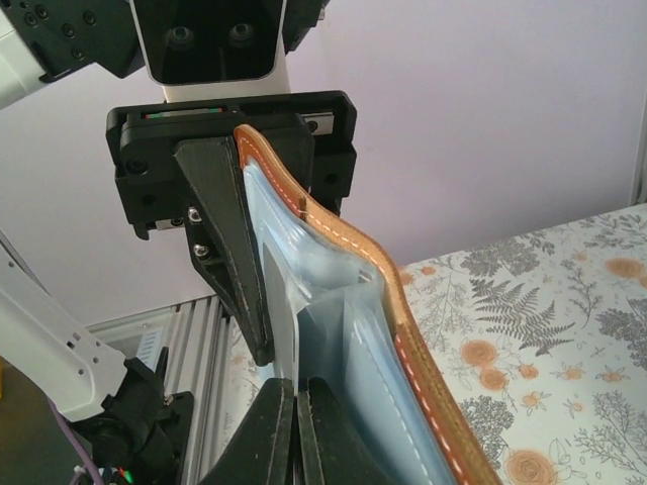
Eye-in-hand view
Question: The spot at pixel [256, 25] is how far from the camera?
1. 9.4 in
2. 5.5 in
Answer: 2.

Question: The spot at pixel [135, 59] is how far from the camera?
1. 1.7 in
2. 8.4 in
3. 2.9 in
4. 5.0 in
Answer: 2.

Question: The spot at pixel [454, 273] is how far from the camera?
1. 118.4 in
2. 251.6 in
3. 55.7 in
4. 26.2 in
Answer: 4.

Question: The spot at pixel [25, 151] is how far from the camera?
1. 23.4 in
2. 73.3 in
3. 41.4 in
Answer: 1.

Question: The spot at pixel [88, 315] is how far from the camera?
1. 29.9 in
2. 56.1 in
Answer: 1.

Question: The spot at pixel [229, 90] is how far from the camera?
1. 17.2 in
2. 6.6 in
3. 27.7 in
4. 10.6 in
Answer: 2.

